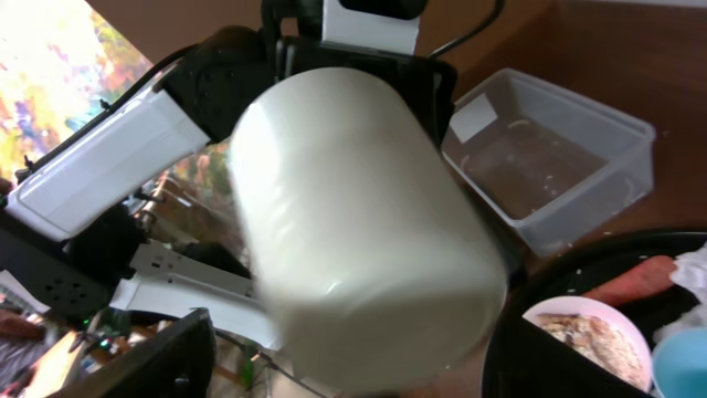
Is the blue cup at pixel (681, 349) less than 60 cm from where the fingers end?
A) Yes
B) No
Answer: A) Yes
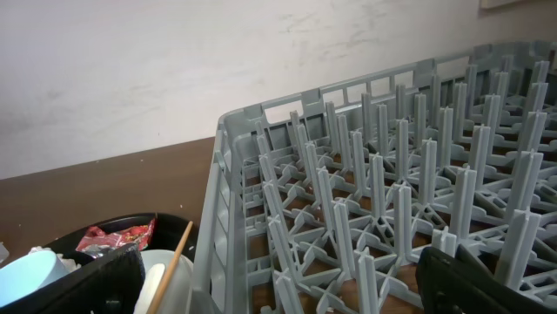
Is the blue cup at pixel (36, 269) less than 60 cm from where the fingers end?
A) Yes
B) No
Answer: A) Yes
